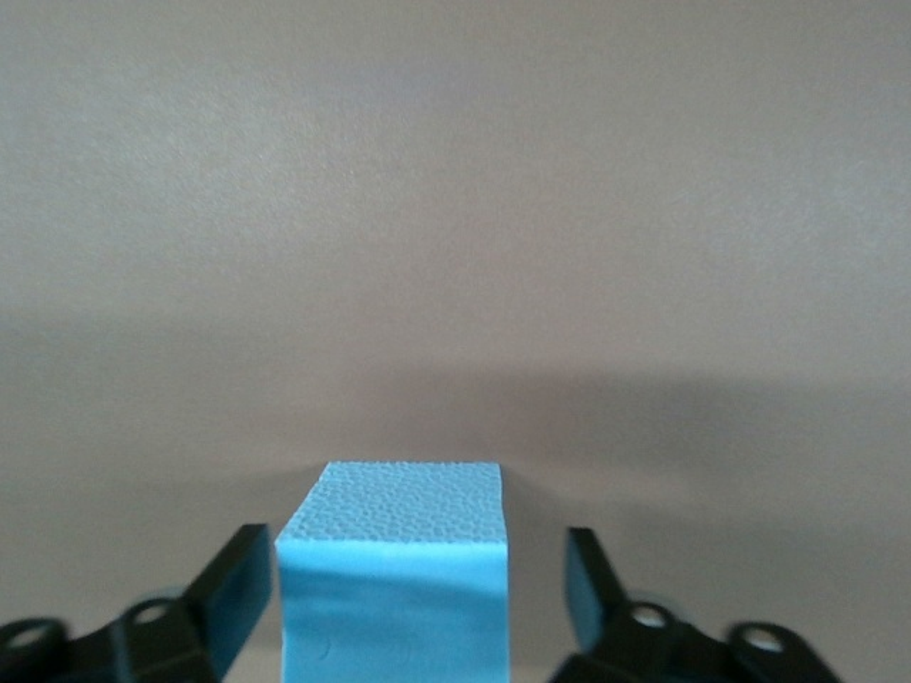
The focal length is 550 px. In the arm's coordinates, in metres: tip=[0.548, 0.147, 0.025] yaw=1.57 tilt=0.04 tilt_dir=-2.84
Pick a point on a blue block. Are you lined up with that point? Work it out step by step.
Blue block: pixel (392, 569)
Going straight down, the gripper lands at: (422, 544)
Gap right in the picture ~ -0.006 m
Gap up in the picture ~ 0.006 m, after correcting for the viewing angle (in raw pixels, the point is below the landing spot)
Picture right, in the arm's axes = (cos(yaw), sin(yaw)) = (cos(1.57), sin(1.57)) = (0.001, 1.000)
Picture up, in the arm's axes = (-sin(yaw), cos(yaw)) = (-1.000, 0.001)
Move = gap right * picture right + gap up * picture up = -0.006 * (0.001, 1.000) + 0.006 * (-1.000, 0.001) = (-0.006, -0.006) m
Goal = tip + move = (0.548, 0.147) + (-0.006, -0.006) = (0.542, 0.141) m
Length of the move = sqrt((-0.006)**2 + (-0.006)**2) = 0.008 m
Lined up (within 0.02 m)? 0.008 < 0.02, so yes
